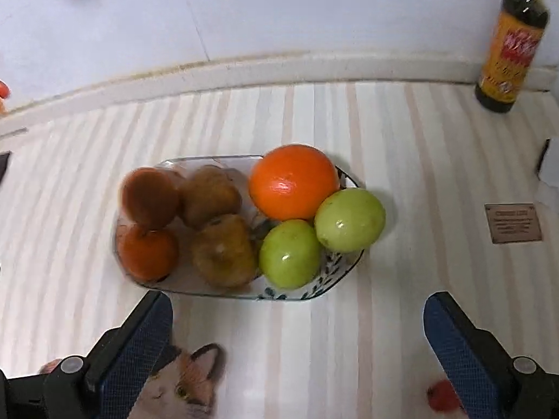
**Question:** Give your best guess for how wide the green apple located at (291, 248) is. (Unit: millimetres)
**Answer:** 51

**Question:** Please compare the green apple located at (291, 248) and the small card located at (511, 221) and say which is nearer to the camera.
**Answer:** green apple

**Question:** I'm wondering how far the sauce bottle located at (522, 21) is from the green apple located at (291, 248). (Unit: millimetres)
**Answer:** 356

